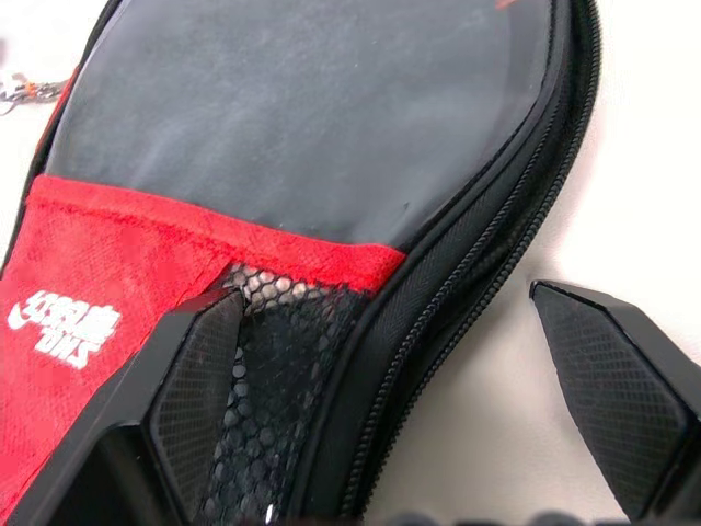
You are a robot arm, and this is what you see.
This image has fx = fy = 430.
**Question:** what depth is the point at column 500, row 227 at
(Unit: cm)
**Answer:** 9.4 centimetres.

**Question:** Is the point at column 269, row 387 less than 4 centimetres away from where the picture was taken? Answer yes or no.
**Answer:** No

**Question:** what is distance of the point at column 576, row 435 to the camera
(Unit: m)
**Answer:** The point at column 576, row 435 sits about 0.093 metres away.

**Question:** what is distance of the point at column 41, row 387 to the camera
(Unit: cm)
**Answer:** About 11.3 centimetres from the camera.

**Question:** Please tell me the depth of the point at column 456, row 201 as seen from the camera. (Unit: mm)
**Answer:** It's about 93 millimetres away.

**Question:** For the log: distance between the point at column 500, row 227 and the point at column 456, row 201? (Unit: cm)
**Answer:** Around 1.2 centimetres, point to point.

